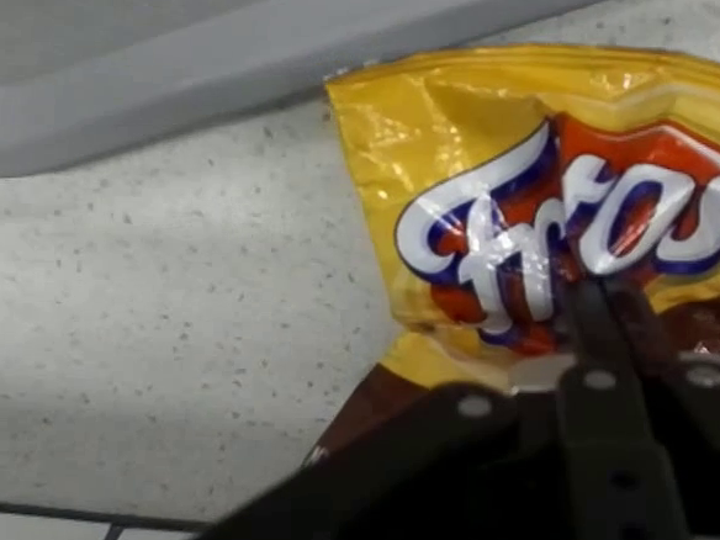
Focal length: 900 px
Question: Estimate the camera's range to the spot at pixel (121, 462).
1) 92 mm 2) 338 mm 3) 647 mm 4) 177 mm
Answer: 2)

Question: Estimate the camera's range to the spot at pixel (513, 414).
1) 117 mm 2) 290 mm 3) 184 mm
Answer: 1)

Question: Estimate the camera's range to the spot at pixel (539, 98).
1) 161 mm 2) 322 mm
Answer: 1)

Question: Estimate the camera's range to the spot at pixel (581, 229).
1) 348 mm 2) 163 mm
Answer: 2)

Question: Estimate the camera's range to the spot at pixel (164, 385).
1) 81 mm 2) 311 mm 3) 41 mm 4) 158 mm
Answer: 2)

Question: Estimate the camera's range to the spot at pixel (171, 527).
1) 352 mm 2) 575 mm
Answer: 1)

